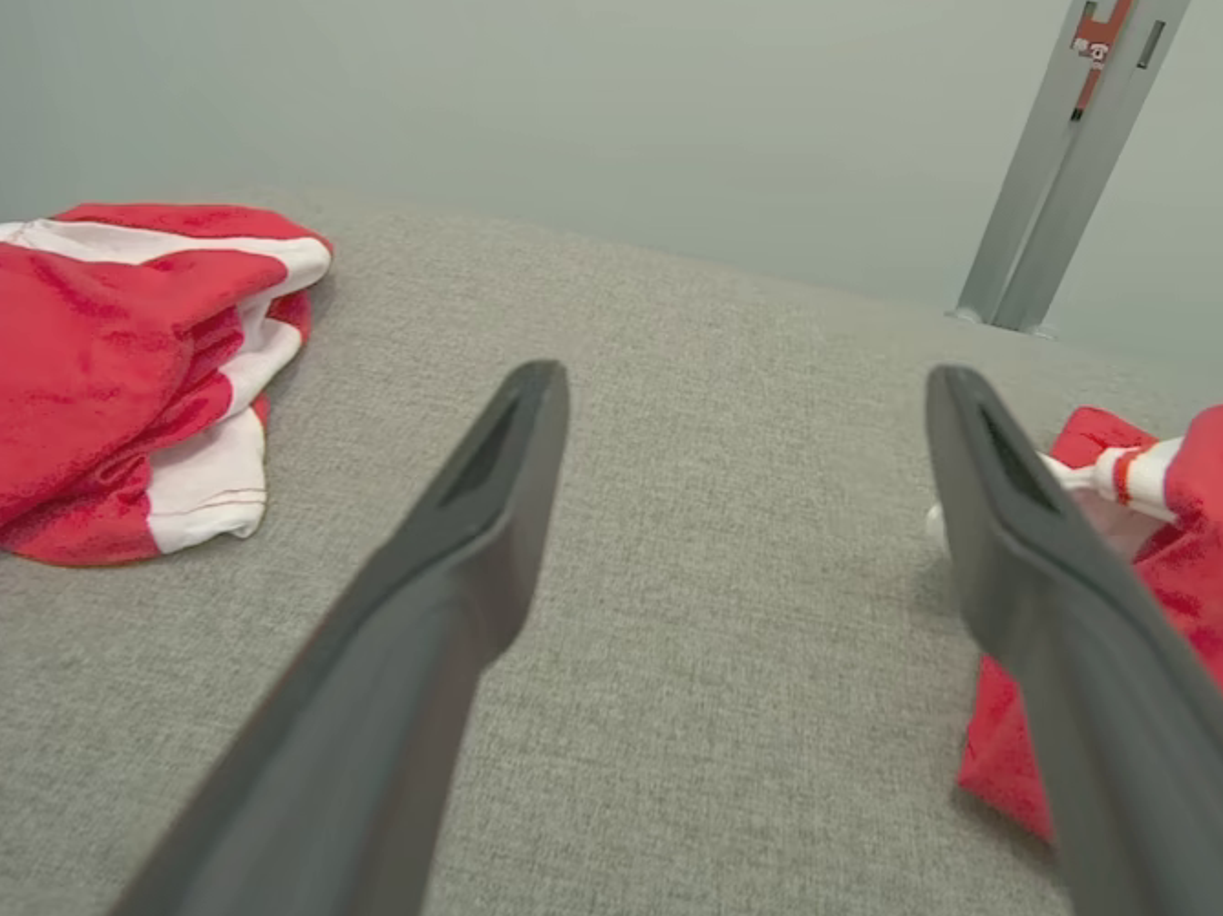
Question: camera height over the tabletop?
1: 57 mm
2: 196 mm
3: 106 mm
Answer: 2: 196 mm

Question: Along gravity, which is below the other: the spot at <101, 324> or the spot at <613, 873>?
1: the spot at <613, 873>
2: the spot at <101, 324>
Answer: 1: the spot at <613, 873>

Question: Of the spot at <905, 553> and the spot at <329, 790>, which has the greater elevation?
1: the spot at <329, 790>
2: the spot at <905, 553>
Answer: 1: the spot at <329, 790>

